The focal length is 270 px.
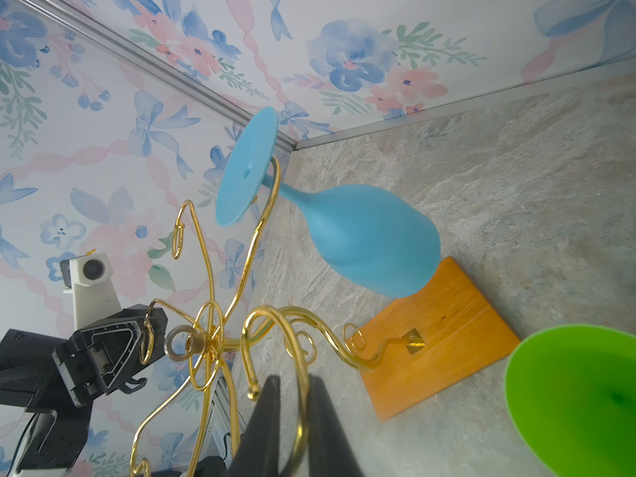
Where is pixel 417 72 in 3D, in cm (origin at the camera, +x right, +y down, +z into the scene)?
(15.3, -24.4, 43.4)

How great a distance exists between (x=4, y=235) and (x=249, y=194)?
2.163ft

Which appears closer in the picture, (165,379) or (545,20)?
(545,20)

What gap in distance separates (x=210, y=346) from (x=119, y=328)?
5.50 inches

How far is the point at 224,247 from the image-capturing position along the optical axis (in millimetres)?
775

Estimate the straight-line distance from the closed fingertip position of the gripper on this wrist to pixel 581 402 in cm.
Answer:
25.9

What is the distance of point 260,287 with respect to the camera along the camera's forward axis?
0.77 m

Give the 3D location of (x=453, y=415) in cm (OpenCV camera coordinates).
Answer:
(16.6, 20.7, 34.9)

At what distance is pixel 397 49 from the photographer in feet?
1.33

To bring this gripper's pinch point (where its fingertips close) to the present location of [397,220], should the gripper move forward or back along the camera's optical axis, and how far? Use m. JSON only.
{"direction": "forward", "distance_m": 0.117}

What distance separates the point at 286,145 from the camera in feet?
2.72

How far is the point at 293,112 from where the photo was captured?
66.6 cm

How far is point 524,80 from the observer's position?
15.58 inches

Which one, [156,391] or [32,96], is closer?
[32,96]

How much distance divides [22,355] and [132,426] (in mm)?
575

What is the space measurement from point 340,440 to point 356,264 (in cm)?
14.8

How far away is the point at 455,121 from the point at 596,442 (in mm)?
388

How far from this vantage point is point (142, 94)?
0.60 m

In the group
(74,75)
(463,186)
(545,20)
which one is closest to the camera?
(545,20)

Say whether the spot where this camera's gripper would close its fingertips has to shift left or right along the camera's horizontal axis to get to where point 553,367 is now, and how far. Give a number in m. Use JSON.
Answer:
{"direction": "right", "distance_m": 0.178}

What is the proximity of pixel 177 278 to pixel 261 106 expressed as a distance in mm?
486

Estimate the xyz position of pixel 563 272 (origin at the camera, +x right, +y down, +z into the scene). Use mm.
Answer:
(260, 34, 311)

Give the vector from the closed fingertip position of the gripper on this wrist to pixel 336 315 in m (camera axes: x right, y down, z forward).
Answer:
(0.042, 0.092, 0.436)

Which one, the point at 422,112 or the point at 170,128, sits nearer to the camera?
the point at 422,112

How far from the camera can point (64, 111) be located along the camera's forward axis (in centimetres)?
51.6

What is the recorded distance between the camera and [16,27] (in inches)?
18.15

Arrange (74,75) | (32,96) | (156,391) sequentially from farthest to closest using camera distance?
(156,391)
(74,75)
(32,96)
